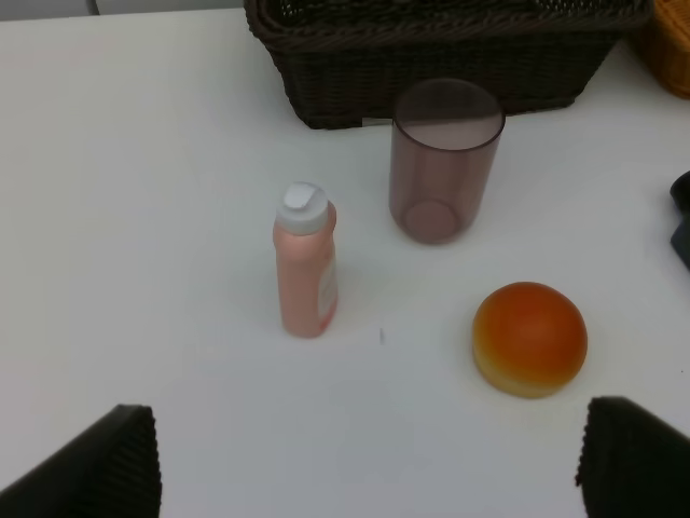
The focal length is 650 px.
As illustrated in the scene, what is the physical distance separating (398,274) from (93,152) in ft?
0.839

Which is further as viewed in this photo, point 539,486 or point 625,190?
point 625,190

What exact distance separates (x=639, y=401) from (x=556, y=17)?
26.0cm

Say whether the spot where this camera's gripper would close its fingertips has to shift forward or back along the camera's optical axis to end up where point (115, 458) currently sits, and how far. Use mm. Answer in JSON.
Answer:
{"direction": "back", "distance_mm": 20}

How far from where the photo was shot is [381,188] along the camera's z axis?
498mm

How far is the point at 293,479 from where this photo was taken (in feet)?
1.196

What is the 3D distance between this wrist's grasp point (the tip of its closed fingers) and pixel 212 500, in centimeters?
26.4

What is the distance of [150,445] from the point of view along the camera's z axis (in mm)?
119

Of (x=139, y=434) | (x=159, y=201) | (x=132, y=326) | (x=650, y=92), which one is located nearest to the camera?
(x=139, y=434)

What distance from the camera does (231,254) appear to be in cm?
45.6

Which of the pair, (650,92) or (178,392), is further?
(650,92)

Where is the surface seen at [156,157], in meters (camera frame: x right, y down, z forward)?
(-0.150, -0.082, 0.508)

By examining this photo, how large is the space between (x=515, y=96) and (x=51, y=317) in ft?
1.247

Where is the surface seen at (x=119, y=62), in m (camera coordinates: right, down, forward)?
(-0.201, -0.175, 0.573)

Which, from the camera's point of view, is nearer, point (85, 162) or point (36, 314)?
point (36, 314)

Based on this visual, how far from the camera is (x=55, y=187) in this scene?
0.486 meters

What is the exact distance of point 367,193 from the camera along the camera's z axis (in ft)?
1.621

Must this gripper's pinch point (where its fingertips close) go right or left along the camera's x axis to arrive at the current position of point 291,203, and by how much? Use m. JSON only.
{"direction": "left", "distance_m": 0.033}

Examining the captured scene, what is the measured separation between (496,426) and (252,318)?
16.6 centimetres

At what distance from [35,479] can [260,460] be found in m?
0.289

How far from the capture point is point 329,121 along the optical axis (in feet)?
1.731

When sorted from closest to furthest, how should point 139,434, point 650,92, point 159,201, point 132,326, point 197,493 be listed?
point 139,434, point 197,493, point 132,326, point 159,201, point 650,92

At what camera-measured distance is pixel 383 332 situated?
0.422 metres

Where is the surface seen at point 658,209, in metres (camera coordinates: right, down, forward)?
(0.229, -0.040, 0.491)

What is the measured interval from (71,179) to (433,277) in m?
0.278

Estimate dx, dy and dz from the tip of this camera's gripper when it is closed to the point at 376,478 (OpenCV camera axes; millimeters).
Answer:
(11, 90, 242)

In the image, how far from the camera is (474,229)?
47.5 centimetres
